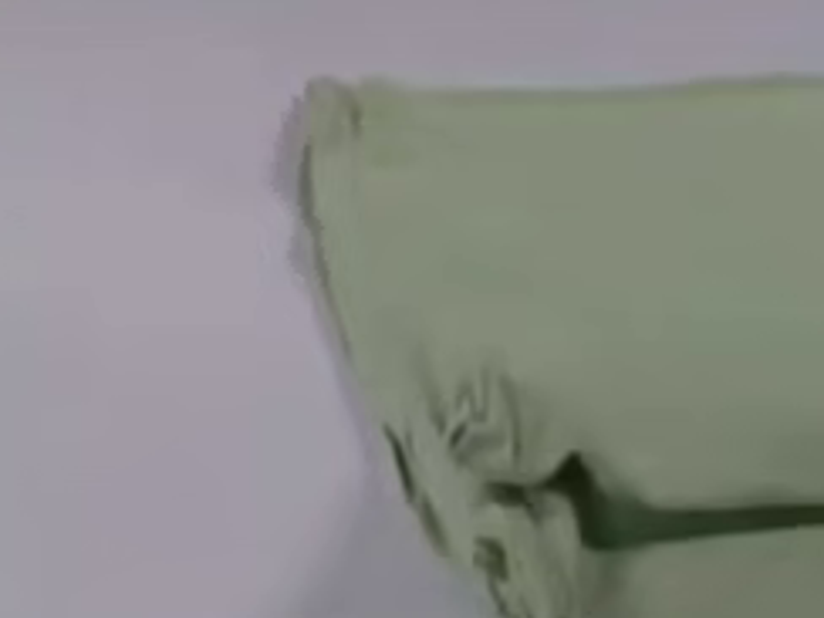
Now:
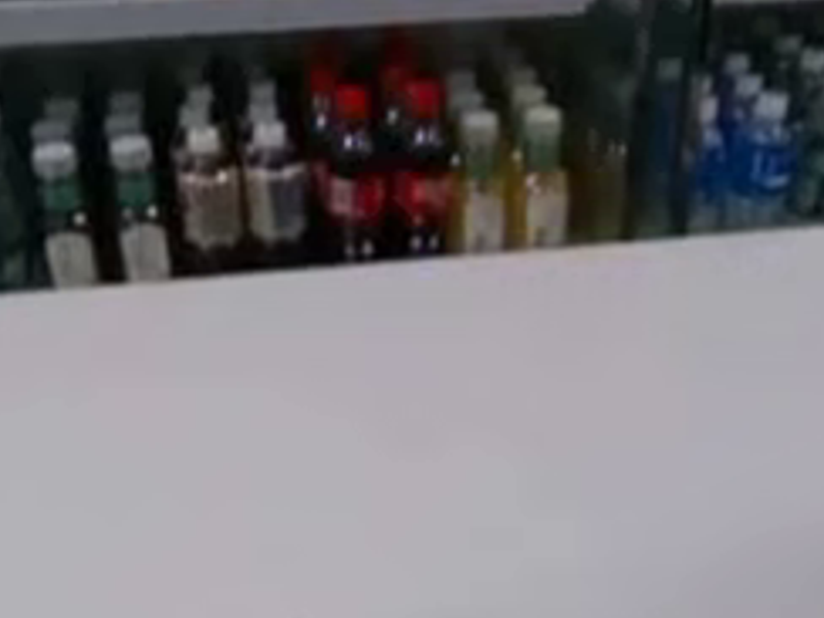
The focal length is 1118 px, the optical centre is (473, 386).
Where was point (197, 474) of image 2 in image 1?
[119, 56]
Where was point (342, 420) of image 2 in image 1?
[230, 34]
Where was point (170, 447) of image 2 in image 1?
[102, 41]
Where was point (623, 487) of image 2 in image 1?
[422, 79]
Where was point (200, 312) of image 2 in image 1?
out of view
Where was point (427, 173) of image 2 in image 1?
out of view
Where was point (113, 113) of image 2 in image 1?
out of view
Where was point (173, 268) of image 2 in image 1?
hidden
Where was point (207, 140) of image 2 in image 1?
out of view
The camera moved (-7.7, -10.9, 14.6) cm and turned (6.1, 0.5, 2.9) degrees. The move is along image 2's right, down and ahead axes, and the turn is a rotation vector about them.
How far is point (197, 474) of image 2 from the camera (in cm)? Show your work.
Match in image 1: (119, 56)
Lens distortion: small
With the camera's turn undone = (119, 56) rotated by (-6.1, -0.5, -2.9) degrees = (104, 199)
Shift in y = 199 − 474 = -275 px
Pixels from centre = 199 − 386 = -187 px
Depth = (focal length × move down − pixels from centre × move ahead) ÷ shift = (1118 × (-10.9) − (-187) × 14.6) ÷ (-275) = (-12186.2 − (-2730.2)) ÷ (-275) = -9456 ÷ (-275) = 34.4 cm
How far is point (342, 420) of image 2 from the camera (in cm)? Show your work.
Match in image 1: (230, 34)
Lens distortion: small
With the camera's turn undone = (230, 34) rotated by (-6.1, -0.5, -2.9) degrees = (212, 173)
Shift in y = 173 − 420 = -247 px
Pixels from centre = 173 − 386 = -213 px
Depth = (focal length × move down − pixels from centre × move ahead) ÷ shift = (1118 × (-10.9) − (-213) × 14.6) ÷ (-247) = (-12186.2 − (-3109.8)) ÷ (-247) = -9076.4 ÷ (-247) = 36.7 cm
